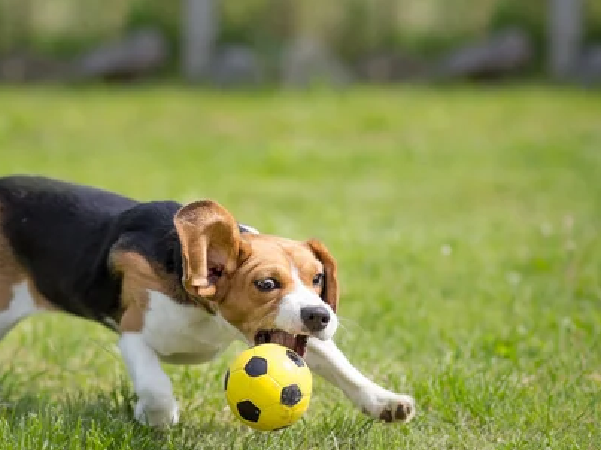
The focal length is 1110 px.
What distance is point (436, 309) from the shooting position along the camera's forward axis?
240 inches

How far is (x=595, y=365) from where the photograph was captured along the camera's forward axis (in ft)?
16.5

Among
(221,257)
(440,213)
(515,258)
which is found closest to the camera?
(221,257)

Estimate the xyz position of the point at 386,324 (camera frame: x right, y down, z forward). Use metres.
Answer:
(0.45, 0.52, 5.80)

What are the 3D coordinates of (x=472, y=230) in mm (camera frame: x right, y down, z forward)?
(1285, 39, 8341)

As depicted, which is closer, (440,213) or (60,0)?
(440,213)

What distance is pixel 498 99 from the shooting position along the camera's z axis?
1461 cm

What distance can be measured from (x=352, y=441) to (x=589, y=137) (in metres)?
9.11

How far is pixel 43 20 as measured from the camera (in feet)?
56.1

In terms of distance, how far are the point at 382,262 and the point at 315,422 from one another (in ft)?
9.80

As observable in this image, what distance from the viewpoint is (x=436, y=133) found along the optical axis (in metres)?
13.1

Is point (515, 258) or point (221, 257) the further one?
point (515, 258)

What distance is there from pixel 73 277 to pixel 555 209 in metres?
5.55

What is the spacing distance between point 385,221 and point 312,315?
16.8ft

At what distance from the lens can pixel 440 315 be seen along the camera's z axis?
19.6 ft

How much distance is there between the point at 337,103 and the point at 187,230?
10.9 metres

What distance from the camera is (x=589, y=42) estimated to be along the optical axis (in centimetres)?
1645

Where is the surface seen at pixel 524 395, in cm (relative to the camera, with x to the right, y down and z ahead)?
(90, 69, 450)

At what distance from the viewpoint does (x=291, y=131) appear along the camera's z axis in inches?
525

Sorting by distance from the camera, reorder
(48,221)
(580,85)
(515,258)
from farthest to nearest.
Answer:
(580,85) > (515,258) > (48,221)

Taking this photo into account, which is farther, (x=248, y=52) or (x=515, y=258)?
(x=248, y=52)

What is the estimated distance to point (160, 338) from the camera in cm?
410

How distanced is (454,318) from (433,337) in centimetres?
41
